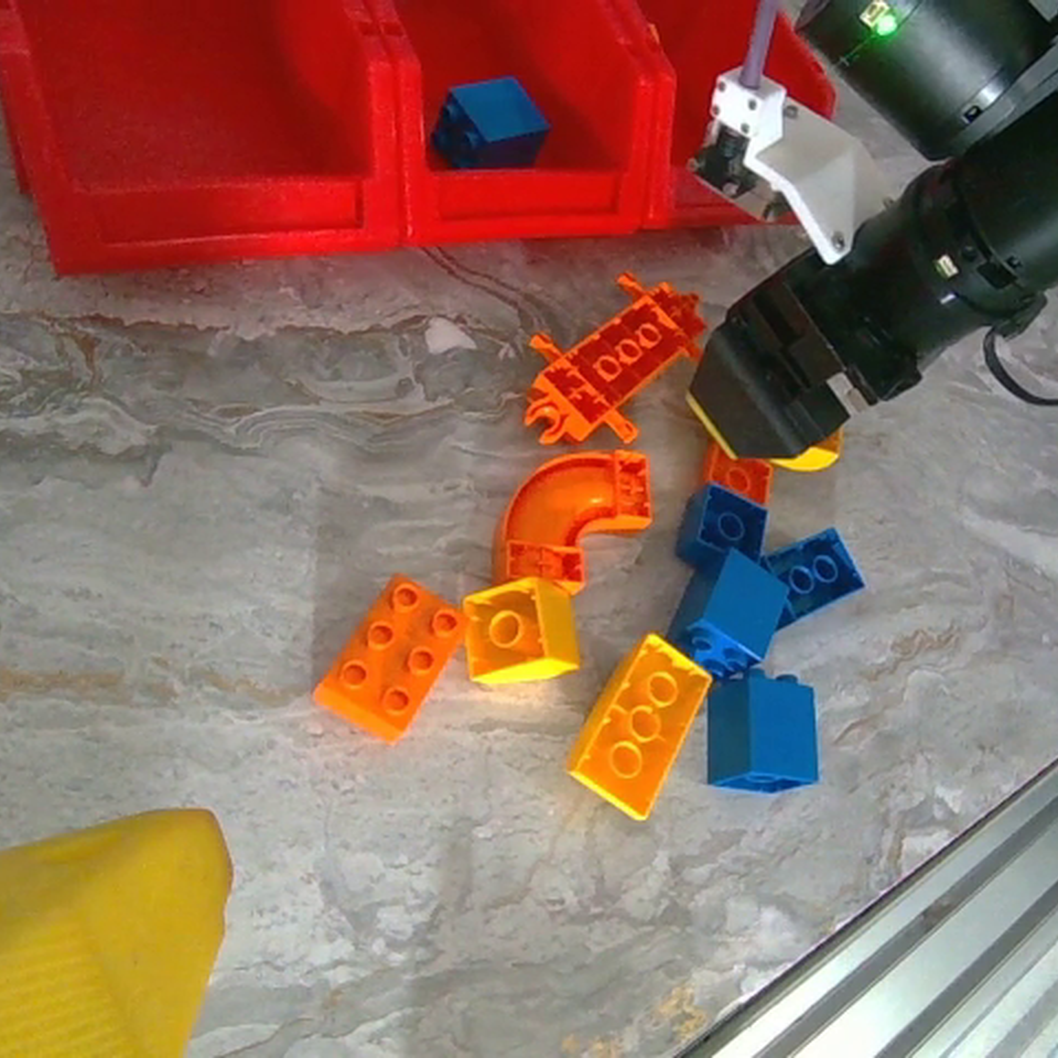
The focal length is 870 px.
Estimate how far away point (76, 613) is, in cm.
26.9
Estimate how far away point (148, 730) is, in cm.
26.5
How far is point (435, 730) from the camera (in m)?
0.31
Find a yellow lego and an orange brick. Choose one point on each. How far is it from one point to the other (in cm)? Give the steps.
Yellow lego: pixel (640, 721), depth: about 32.6 cm
Orange brick: pixel (408, 633), depth: about 29.6 cm
Gap across the image: about 8.7 cm
Depth gap = 32.6 - 29.6 = 3.0 cm
Distance = sqrt(gap across the image^2 + depth gap^2) = sqrt(8.7^2 + 3.0^2) = 9.2 cm
